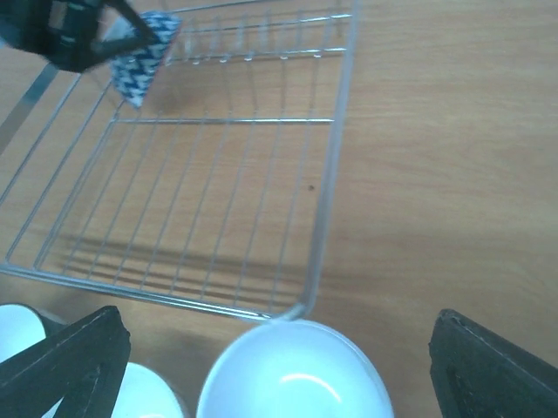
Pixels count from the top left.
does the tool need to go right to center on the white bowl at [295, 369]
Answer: yes
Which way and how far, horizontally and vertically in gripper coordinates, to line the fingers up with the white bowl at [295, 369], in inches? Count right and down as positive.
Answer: [0.5, 5.6]
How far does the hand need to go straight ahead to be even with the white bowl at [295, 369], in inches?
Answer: 4.0
